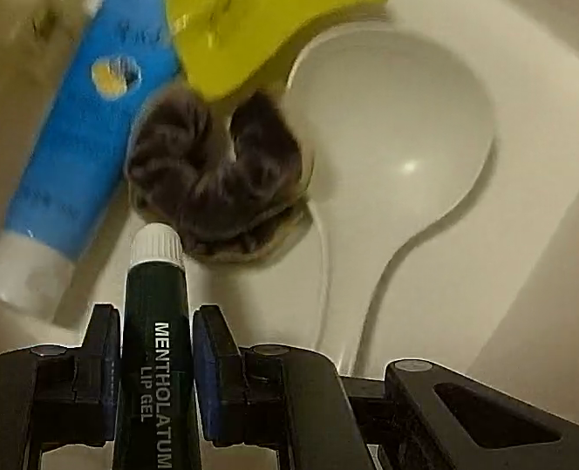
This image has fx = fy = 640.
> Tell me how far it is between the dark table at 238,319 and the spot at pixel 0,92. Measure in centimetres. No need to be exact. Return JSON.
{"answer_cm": null}
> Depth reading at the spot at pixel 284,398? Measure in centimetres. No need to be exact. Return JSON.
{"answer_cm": 9}
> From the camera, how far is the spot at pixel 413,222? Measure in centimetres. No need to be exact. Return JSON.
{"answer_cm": 22}
